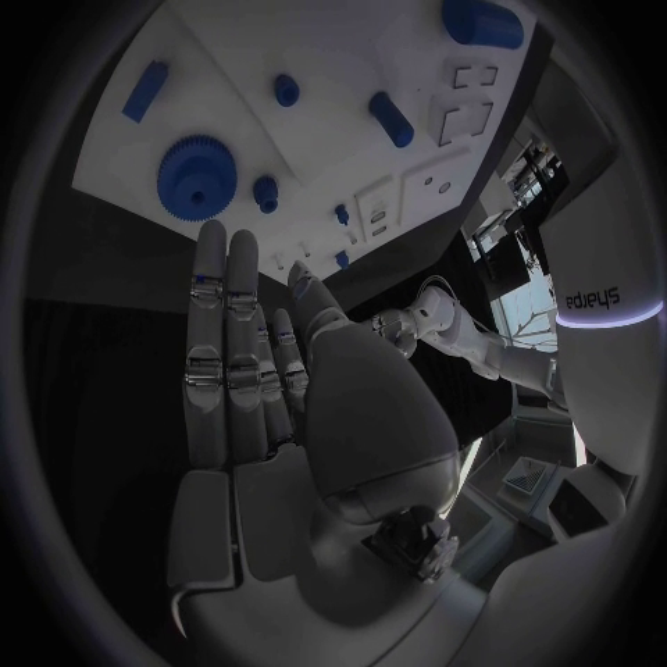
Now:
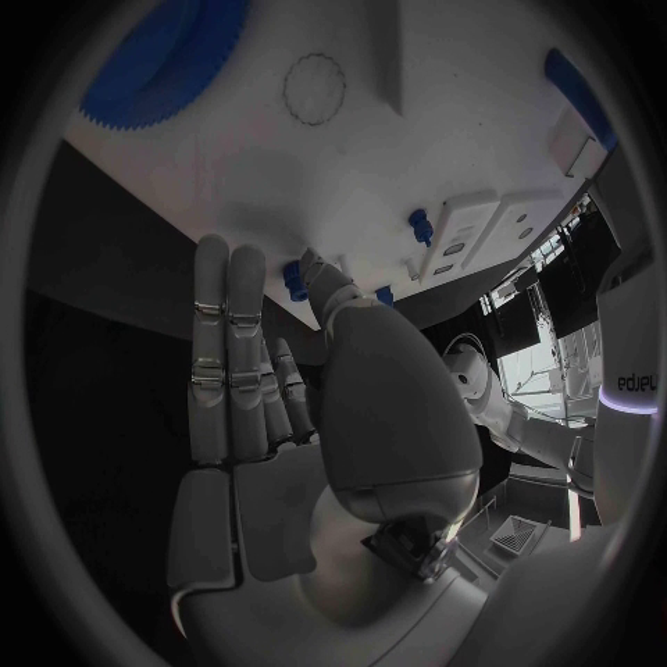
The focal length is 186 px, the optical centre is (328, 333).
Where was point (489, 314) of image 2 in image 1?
[479, 260]
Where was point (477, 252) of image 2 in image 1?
[402, 212]
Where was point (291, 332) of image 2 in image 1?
[284, 298]
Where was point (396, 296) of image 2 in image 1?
[352, 257]
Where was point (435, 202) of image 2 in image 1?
[349, 197]
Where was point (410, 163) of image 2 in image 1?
[320, 189]
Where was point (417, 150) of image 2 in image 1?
[321, 183]
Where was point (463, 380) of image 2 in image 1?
[424, 313]
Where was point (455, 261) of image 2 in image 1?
[386, 223]
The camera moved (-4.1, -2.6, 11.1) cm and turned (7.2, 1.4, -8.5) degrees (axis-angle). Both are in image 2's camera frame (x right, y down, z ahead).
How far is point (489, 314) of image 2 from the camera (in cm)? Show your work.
Same point in image 1: (479, 260)
Lens distortion: too large to triangulate
Estimated depth ≈ 128.3 cm
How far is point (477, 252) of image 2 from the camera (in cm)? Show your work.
Same point in image 1: (402, 212)
Lens distortion: too large to triangulate
Estimated depth ≈ 16.6 cm
